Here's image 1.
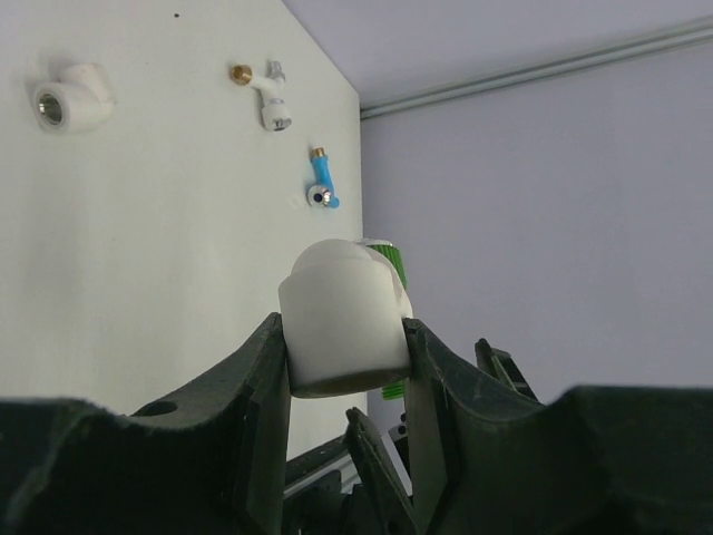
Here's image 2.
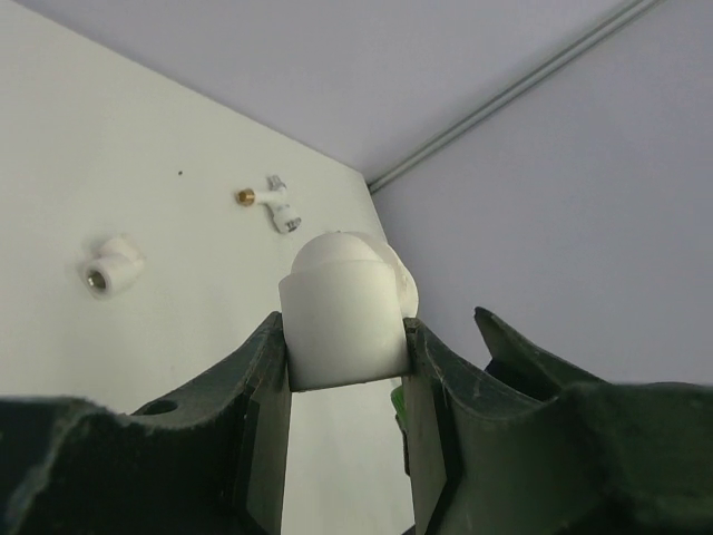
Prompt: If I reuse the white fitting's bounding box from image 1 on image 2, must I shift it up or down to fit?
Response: down

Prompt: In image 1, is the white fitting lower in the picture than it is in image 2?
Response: no

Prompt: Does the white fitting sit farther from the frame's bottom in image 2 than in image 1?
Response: no

